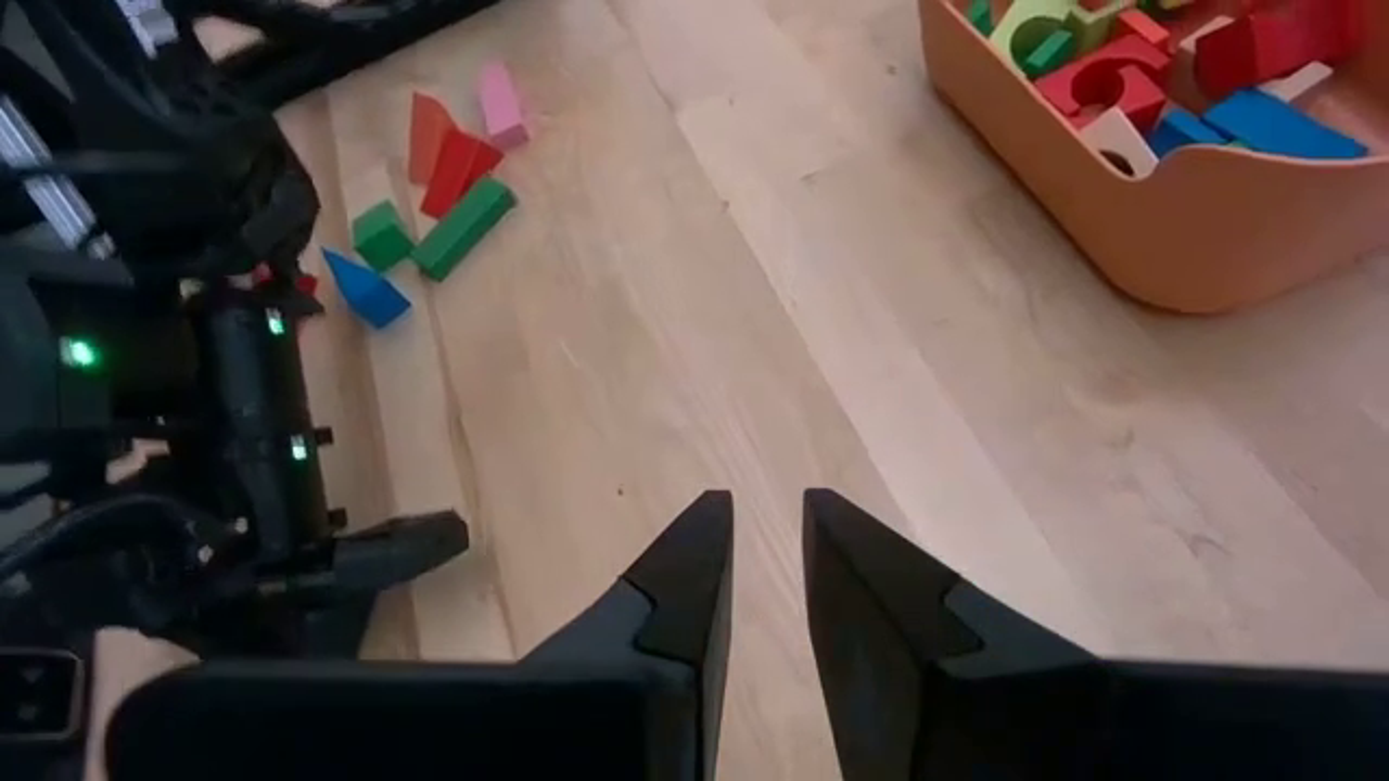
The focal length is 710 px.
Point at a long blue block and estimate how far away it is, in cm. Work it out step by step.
Position in the image: (370, 291)
Opposite edges: (323, 248), (394, 319)
Span in pixels = sqrt((394 - 323)^2 + (319 - 248)^2) = 100 px
Real span ≈ 6.4 cm
Distance from the camera = focal length * real span / span in pixels = 710 * 6.4 / 100 = 45.4 cm
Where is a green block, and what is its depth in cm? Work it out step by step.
Position in the image: (489, 198)
Opposite edges: (421, 272), (503, 185)
Span in pixels = sqrt((503 - 421)^2 + (272 - 185)^2) = 120 px
Real span ≈ 7.6 cm
Distance from the camera = focal length * real span / span in pixels = 710 * 7.6 / 120 = 45.0 cm
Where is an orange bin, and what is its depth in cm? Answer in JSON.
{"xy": [1222, 231], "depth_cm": 26.2}
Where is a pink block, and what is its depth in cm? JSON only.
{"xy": [500, 98], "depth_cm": 49.3}
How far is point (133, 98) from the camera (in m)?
0.265
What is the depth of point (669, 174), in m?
0.444
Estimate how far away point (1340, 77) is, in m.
0.341
